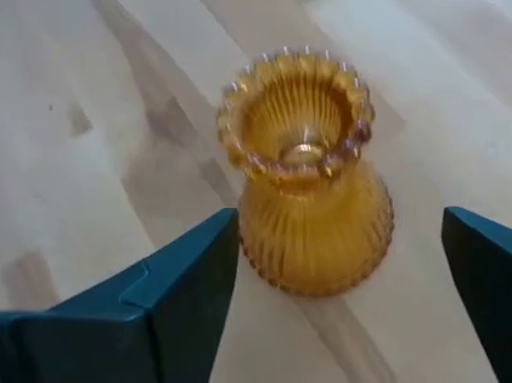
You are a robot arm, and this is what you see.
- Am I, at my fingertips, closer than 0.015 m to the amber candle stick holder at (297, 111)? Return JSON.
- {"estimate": false}
